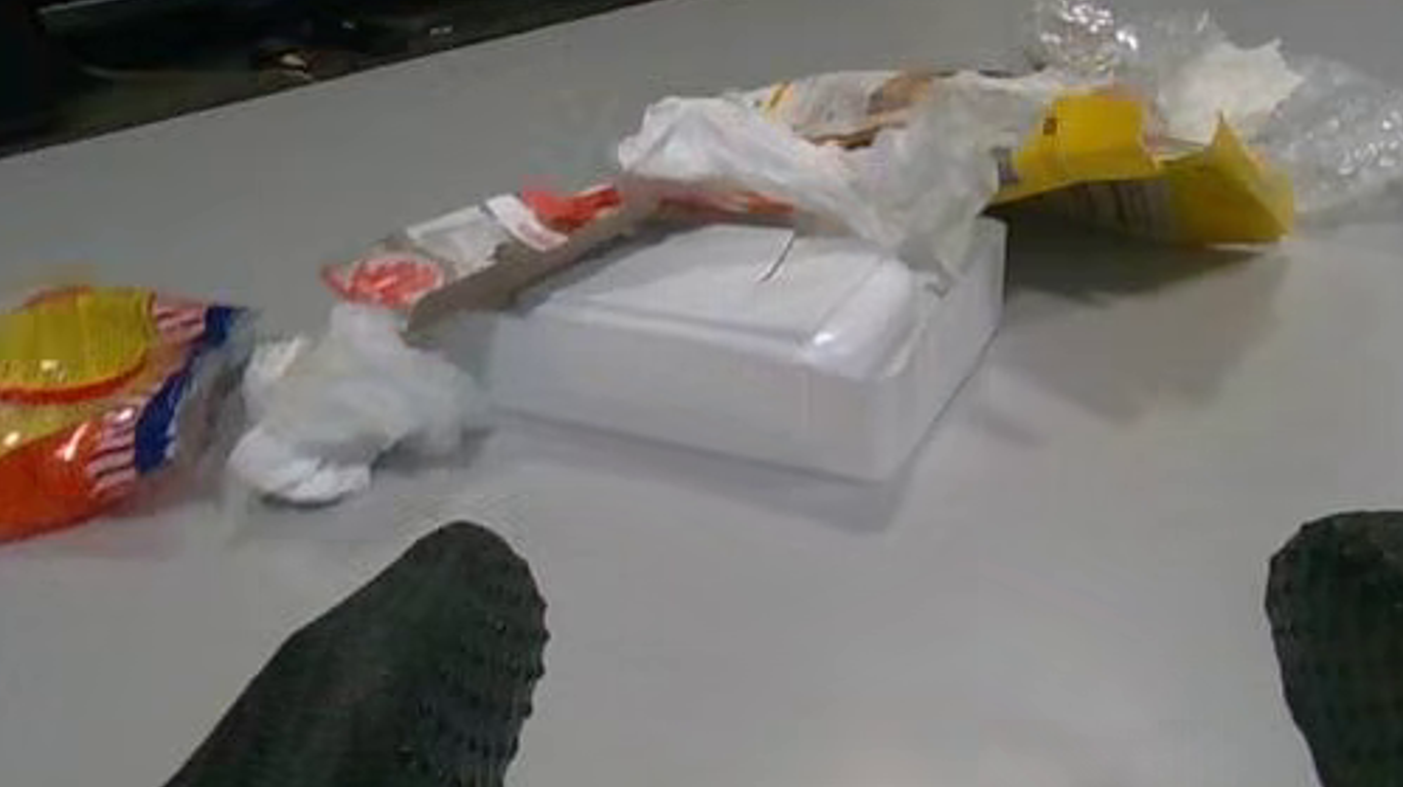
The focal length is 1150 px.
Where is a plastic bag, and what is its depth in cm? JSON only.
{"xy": [344, 397], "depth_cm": 28.7}
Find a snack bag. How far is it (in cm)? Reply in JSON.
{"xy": [40, 417], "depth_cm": 29.8}
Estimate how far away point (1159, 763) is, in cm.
20.0
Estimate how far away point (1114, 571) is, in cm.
24.6
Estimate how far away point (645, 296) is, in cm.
30.8
